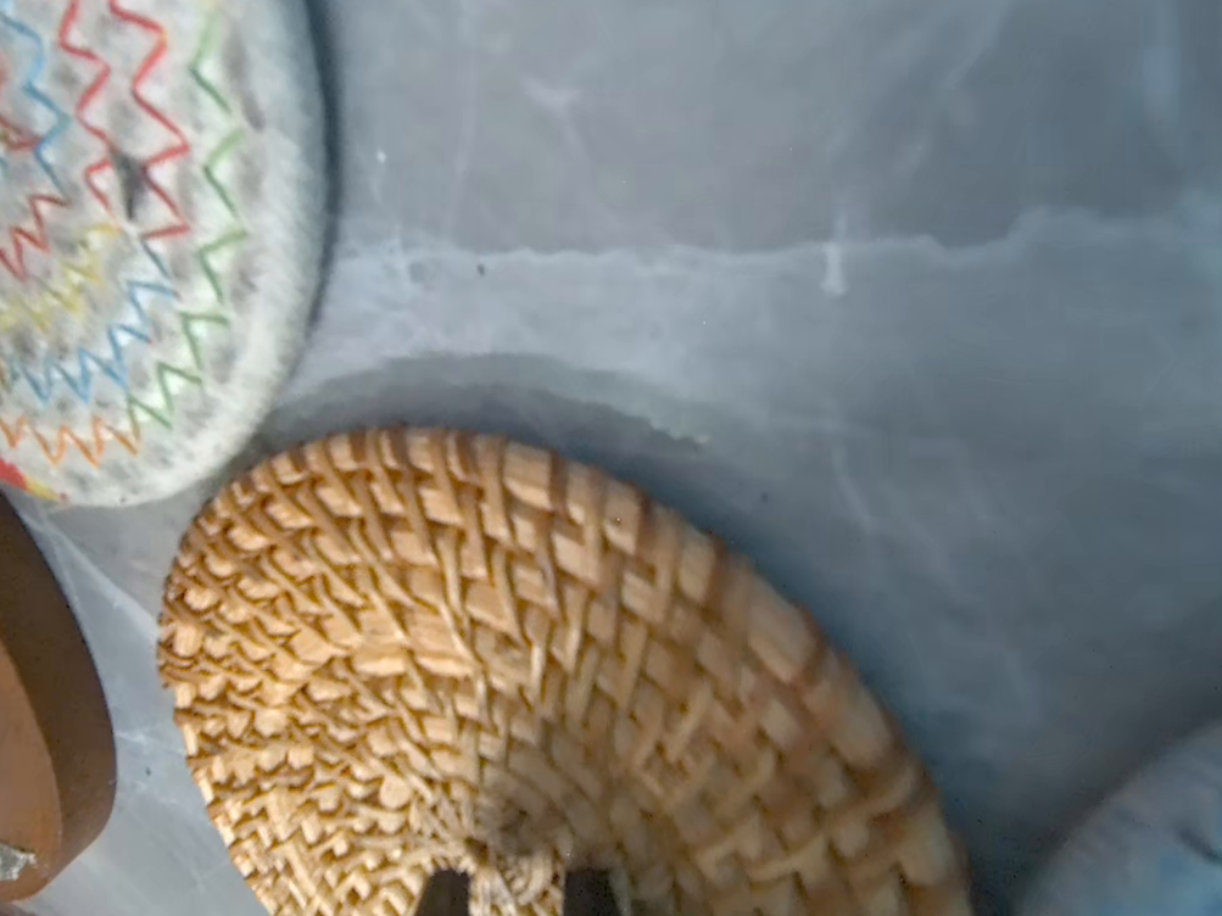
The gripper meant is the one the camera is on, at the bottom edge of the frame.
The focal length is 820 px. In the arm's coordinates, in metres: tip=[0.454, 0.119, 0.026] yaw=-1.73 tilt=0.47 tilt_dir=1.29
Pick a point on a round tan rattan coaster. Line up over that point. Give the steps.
Round tan rattan coaster: at (463, 621)
Spot straight below the gripper: (538, 879)
Error right in the picture ≈ -0.009 m
Error up in the picture ≈ 0.032 m
Picture right, in the arm's axes = (cos(yaw), sin(yaw)) = (cos(-1.73), sin(-1.73)) = (-0.159, -0.987)
Picture up, in the arm's axes = (-sin(yaw), cos(yaw)) = (0.987, -0.159)
Move = error right × picture right + error up × picture up = -0.009 × (-0.159, -0.987) + 0.032 × (0.987, -0.159) = (0.033, 0.004) m
Target = tip + move = (0.454, 0.119) + (0.033, 0.004) = (0.487, 0.123) m
Distance to move = √(0.033² + 0.004²) = 0.033 m
Lined up before moving (within 0.02 m)? 0.033 ≥ 0.02, so no
